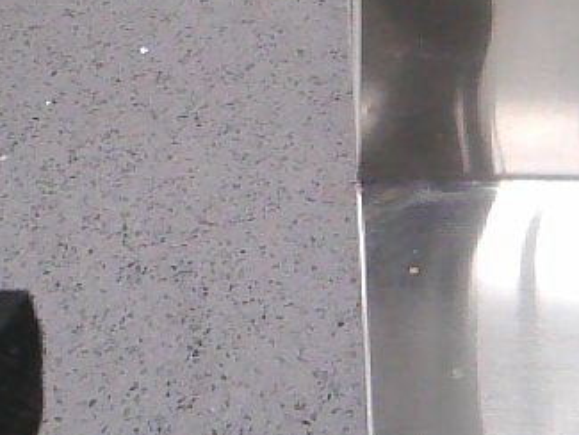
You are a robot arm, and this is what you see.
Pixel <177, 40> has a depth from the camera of 42.1 centimeters.
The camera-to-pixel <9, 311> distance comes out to 10.5 centimeters.
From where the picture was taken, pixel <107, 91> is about 40.2 centimeters away.
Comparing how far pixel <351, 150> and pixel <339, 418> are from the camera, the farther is pixel <351, 150>.
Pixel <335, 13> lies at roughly 43.5 centimeters from the camera.
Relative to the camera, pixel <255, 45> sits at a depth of 42.1 centimeters.
